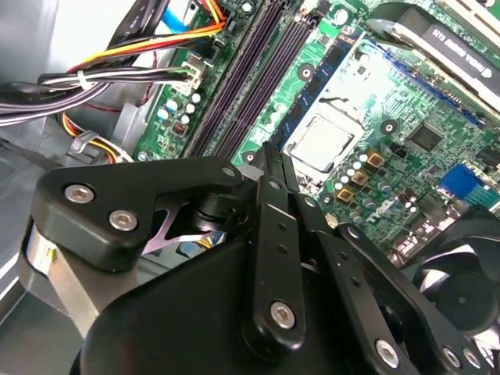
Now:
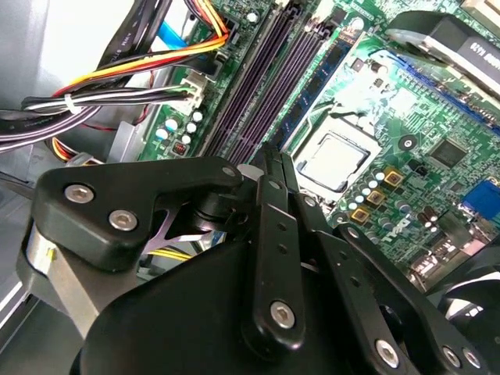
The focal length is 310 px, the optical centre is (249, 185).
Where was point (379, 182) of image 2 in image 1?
[362, 164]
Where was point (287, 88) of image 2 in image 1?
[278, 74]
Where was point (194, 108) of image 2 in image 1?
[193, 90]
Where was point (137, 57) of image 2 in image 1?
[143, 38]
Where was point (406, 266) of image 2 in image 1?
[389, 246]
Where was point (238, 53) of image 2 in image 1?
[234, 40]
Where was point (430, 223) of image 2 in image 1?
[409, 203]
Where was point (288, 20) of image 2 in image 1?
[280, 11]
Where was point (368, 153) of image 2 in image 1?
[352, 136]
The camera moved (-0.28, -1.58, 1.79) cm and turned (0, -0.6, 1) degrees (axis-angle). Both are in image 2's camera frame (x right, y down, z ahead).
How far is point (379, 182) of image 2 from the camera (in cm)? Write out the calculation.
Match in image 1: (362, 164)
Lens distortion: small
Corrected for the turn = (362, 164) rotated by (0, 0.6, -1) degrees = (365, 162)
Parallax in y = 162 - 182 = -20 px
Pixels from centre = 162 - 185 = -23 px
Depth = (focal length * move down - pixels from centre * move ahead) / parallax = (310 * (-1.58) - (-23) * 1.79) / (-20) = (-489.8 - (-41.17)) / (-20) = -448.63 / (-20) = 22.4 cm
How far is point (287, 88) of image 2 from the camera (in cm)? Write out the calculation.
Match in image 1: (278, 74)
Lens distortion: small
Corrected for the turn = (278, 74) rotated by (0, 0.6, -1) degrees = (279, 73)
Parallax in y = 73 - 88 = -15 px
Pixels from centre = 73 - 185 = -112 px
Depth = (focal length * move down - pixels from centre * move ahead) / parallax = (310 * (-1.58) - (-112) * 1.79) / (-15) = (-489.8 - (-200.48)) / (-15) = -289.32 / (-15) = 19.3 cm
